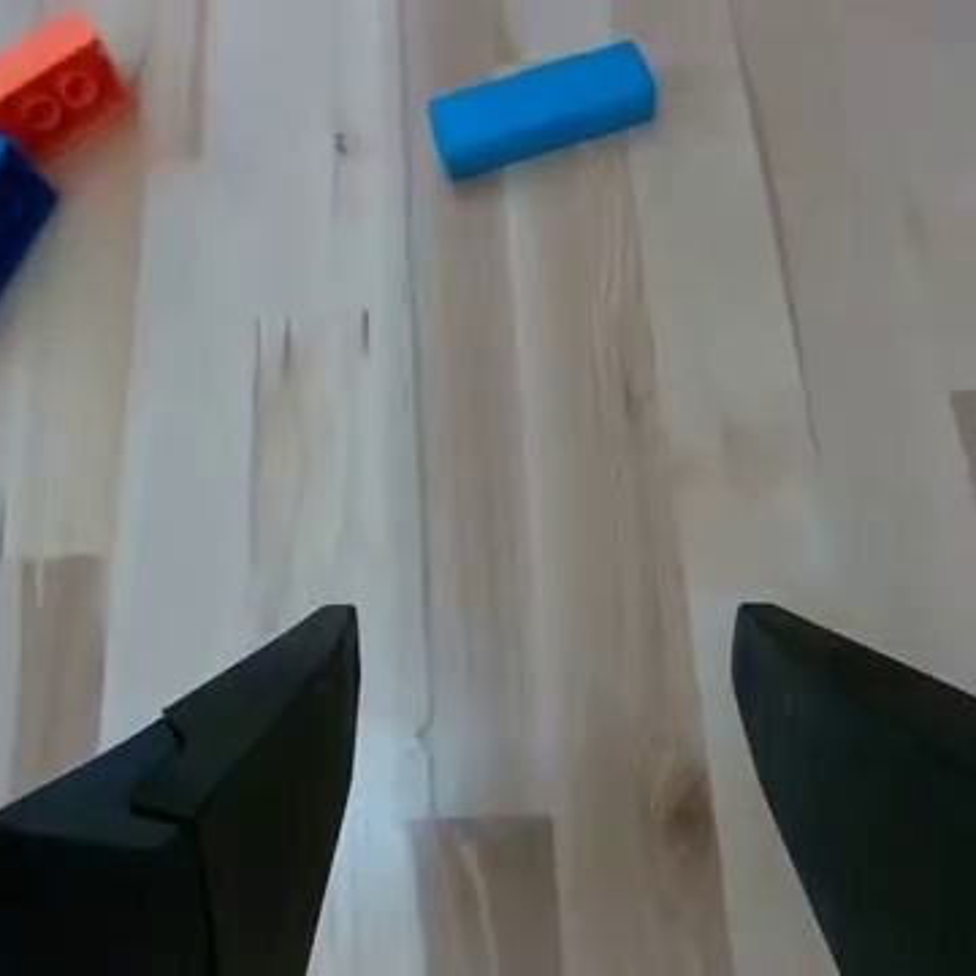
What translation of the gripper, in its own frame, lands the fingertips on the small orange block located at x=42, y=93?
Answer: Shift 160 mm to the left, 85 mm up and 241 mm forward.
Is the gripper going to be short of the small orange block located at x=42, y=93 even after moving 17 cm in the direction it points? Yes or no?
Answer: yes
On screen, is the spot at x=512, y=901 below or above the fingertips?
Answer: In the shot, the spot at x=512, y=901 is below the fingertips.
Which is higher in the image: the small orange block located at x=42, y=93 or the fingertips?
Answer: The small orange block located at x=42, y=93 is higher in the image.
